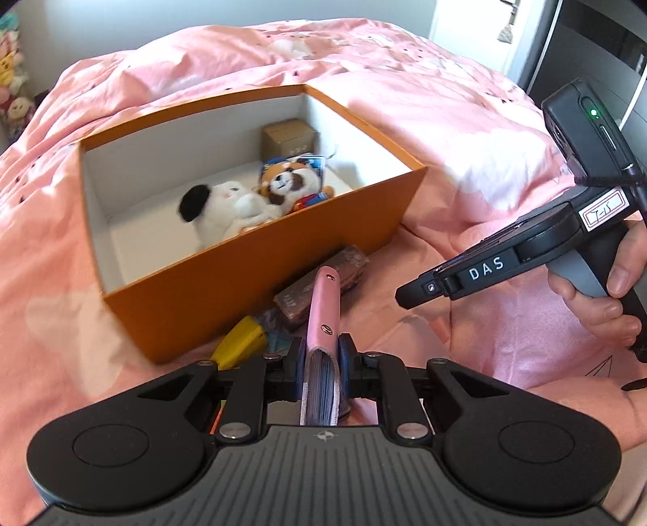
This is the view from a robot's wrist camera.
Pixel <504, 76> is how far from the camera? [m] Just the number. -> 0.763
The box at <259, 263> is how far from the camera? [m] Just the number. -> 0.212
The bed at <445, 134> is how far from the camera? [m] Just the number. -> 0.330
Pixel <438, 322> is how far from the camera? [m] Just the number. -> 0.273
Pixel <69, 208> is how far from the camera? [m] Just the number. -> 0.264
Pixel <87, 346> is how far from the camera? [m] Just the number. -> 0.184
